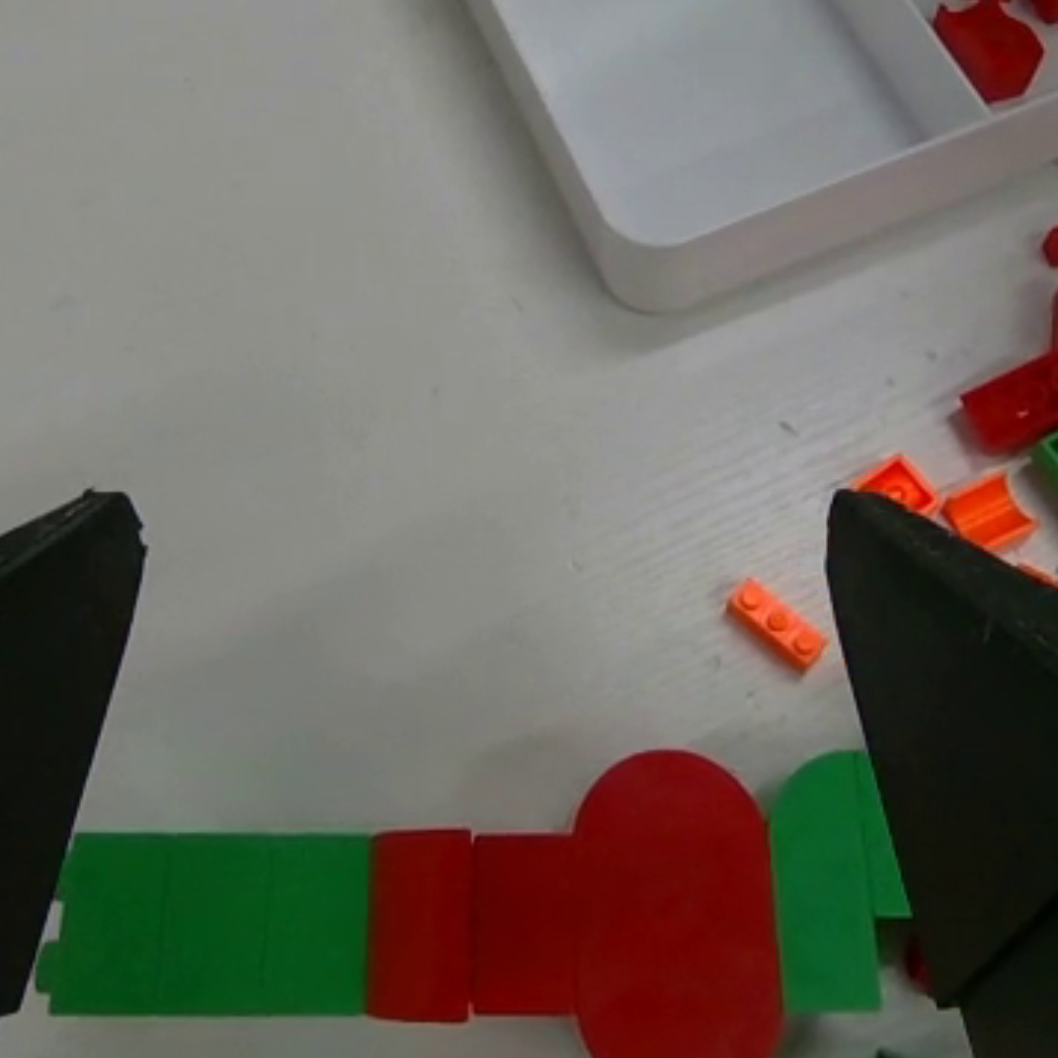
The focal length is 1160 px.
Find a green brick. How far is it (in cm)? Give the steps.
Pixel: (828, 937)
Endpoints: (777, 888), (865, 880)
Size in pixels = √((865 - 777)² + (888 - 880)²) = 88 px
True size ≈ 1.7 cm
Depth = focal length × true size / size in pixels = 1160 × 1.7 / 88 = 22.4 cm
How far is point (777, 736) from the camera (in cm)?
26.9
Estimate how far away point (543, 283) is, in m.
0.325
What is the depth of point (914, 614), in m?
0.116
